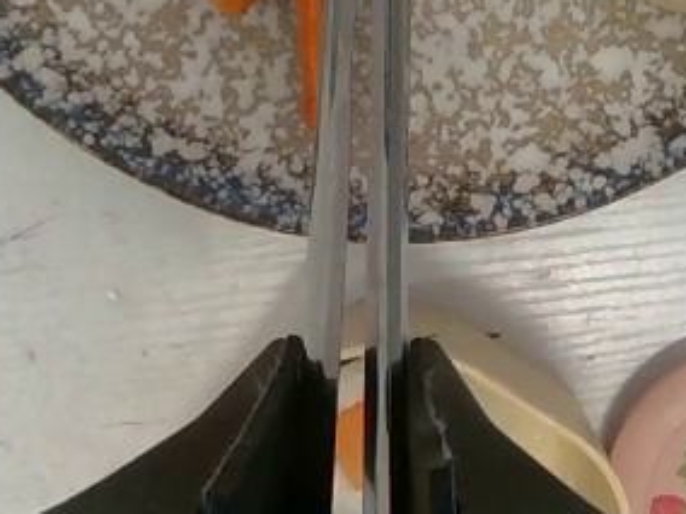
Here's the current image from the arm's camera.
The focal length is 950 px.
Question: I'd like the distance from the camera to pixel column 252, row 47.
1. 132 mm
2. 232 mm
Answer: 2

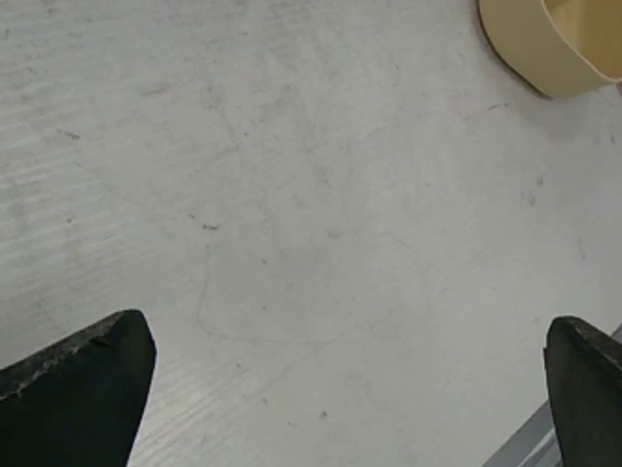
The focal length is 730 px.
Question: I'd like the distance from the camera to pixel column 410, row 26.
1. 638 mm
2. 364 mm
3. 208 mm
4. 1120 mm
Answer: 2

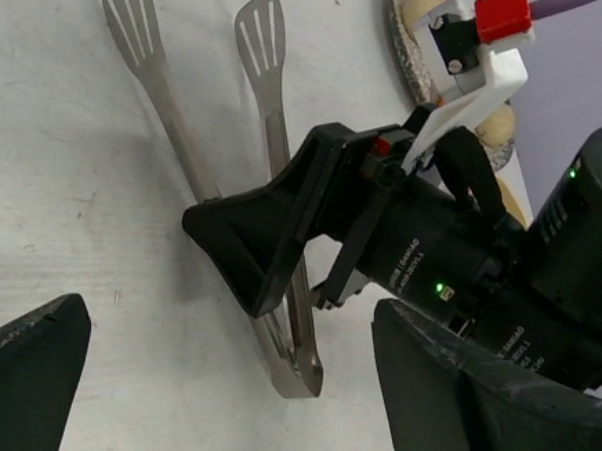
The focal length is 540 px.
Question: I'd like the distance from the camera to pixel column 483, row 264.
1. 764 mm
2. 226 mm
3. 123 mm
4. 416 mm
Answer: 2

